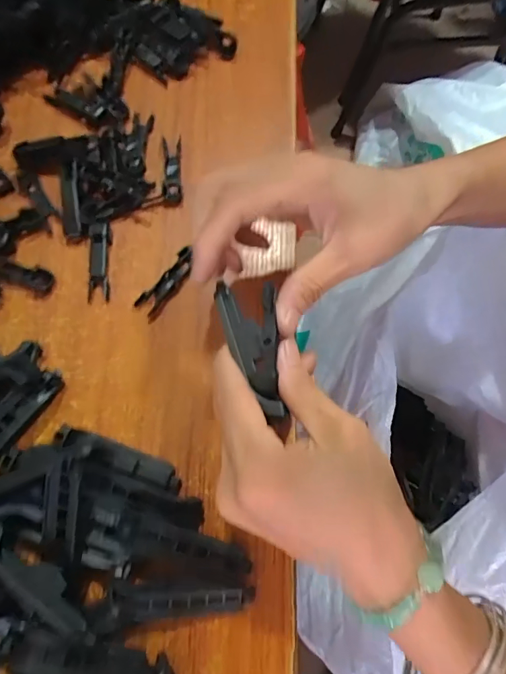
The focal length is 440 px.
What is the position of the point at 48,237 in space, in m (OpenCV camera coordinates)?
(-0.144, -0.070, 0.311)

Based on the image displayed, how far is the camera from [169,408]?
0.897ft

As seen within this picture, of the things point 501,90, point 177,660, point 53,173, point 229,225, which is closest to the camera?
point 229,225

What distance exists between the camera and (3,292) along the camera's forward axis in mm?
299

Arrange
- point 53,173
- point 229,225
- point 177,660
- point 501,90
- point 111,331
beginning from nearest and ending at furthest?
1. point 229,225
2. point 177,660
3. point 111,331
4. point 53,173
5. point 501,90

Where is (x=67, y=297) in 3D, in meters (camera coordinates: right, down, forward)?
(-0.126, -0.027, 0.299)

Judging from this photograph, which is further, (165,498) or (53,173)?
(53,173)

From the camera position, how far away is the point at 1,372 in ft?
0.829

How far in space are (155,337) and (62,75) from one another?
0.819 ft

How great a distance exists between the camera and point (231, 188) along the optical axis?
8.23 inches

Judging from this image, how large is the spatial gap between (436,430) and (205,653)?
0.402 meters

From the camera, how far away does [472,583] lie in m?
0.356

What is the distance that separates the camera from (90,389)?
10.88 inches

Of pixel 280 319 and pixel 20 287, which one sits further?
pixel 20 287

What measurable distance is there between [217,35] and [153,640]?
0.422 m

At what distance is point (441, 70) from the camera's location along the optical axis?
3.227 ft

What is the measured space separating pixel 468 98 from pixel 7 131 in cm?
85.5

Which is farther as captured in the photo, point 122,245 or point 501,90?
point 501,90

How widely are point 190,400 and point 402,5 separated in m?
0.879

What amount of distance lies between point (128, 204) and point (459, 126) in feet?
2.484

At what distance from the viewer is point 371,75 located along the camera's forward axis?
3.131 ft

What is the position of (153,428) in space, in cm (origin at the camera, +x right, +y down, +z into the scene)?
(-6.2, 5.6, 27.0)

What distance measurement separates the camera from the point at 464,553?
370mm
